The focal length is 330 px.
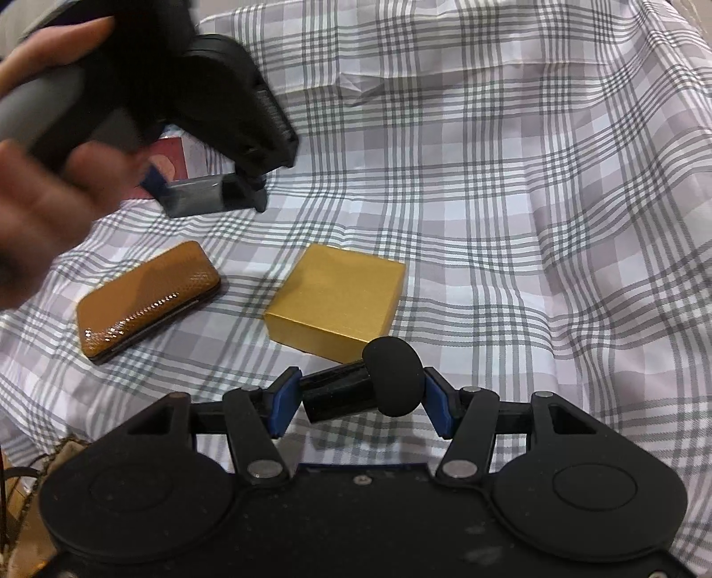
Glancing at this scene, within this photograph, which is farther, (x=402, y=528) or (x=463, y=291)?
(x=463, y=291)

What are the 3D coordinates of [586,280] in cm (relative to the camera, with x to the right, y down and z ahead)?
(18.7, -1.1, 24.0)

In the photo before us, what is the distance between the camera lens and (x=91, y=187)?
81 mm

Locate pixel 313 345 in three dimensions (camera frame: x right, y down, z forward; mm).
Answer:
(-38, 38, 237)

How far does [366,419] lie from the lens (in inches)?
8.11

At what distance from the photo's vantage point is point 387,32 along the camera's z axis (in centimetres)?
28.9

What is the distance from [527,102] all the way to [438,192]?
0.156 meters

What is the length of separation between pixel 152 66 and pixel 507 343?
0.916 ft

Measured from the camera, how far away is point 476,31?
0.867 ft

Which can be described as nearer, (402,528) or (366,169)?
(402,528)

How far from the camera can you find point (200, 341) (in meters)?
0.246

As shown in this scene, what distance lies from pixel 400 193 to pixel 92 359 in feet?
1.224

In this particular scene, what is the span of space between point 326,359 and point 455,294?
0.130 meters

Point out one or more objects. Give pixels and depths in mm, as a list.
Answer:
- plaid cloth [512, 222]: 330 mm
- orange textured case [142, 298]: 249 mm
- gold box [338, 298]: 241 mm

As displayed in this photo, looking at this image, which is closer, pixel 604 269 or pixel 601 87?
pixel 604 269

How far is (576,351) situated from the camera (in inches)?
9.15

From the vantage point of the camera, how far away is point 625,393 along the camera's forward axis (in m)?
0.167

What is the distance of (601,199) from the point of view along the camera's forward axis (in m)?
0.238
